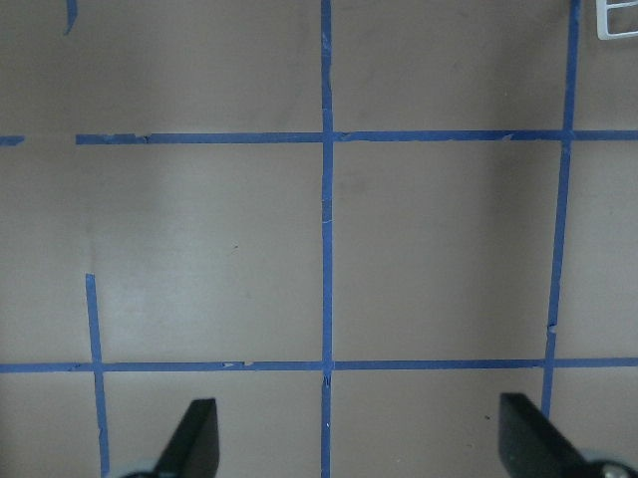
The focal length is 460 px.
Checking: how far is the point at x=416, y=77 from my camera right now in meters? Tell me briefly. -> Maybe 0.447 meters.
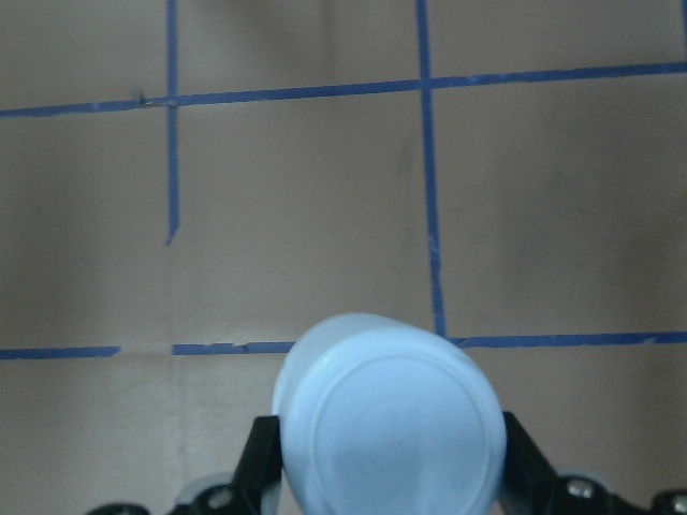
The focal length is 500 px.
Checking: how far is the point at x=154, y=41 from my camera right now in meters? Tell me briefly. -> Maybe 0.482 meters.
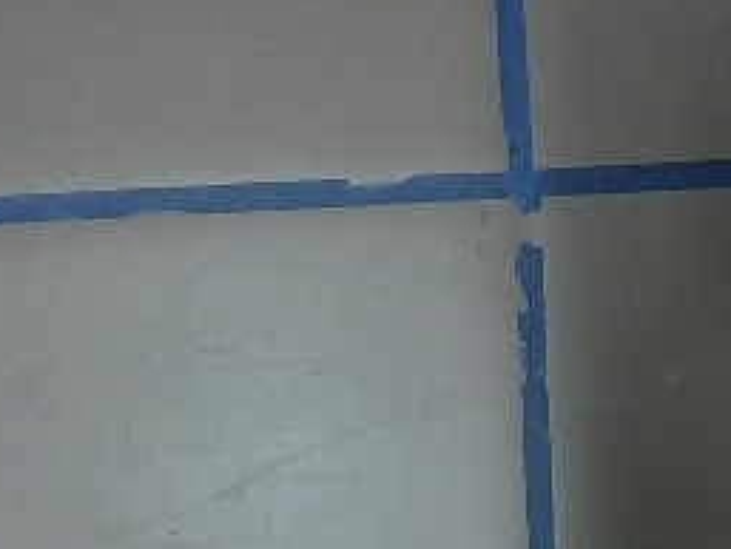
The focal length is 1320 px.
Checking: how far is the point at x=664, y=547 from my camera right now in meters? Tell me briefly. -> Maybe 0.478 meters.
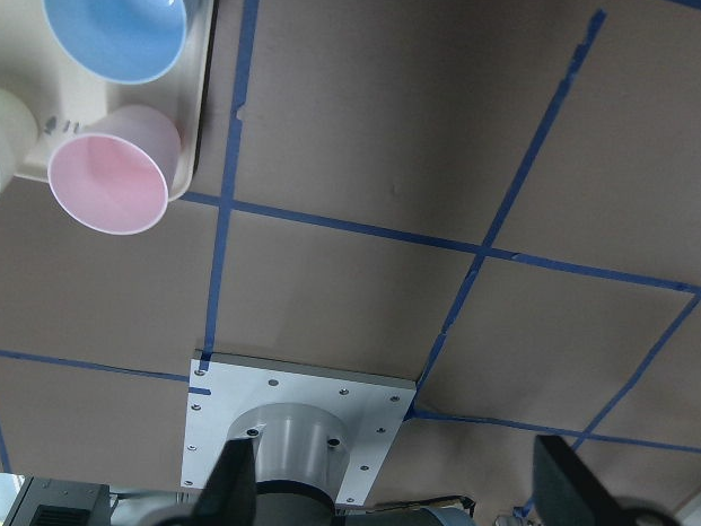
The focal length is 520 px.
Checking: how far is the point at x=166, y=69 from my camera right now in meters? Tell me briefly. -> Maybe 0.310 meters.
